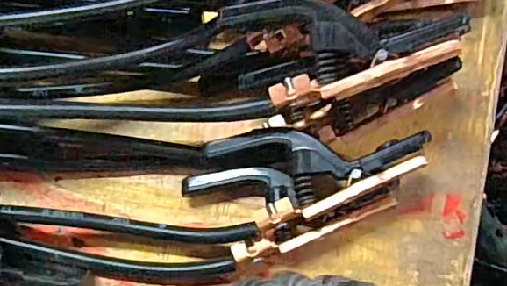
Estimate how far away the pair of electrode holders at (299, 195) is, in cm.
28.4
